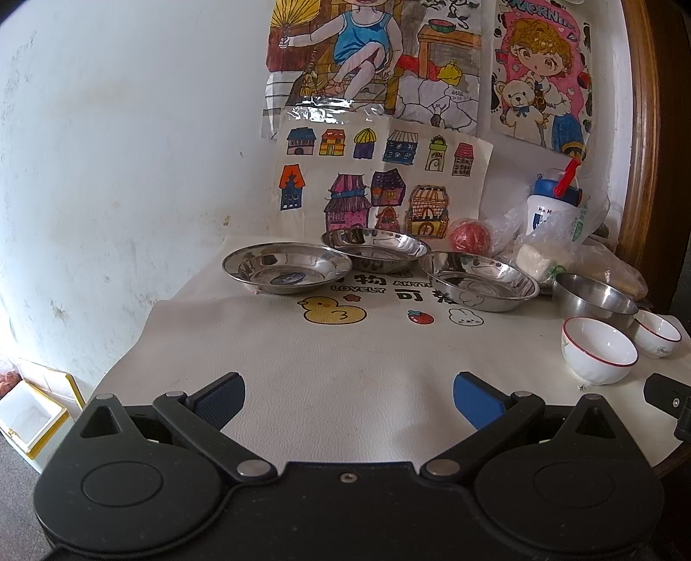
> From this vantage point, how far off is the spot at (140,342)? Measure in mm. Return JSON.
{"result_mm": 248}
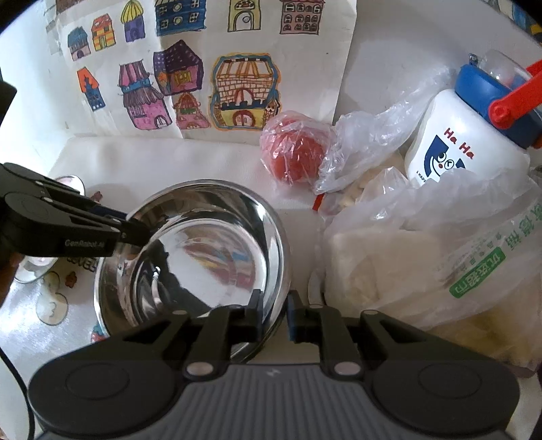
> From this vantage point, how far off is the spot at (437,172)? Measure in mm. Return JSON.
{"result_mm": 170}
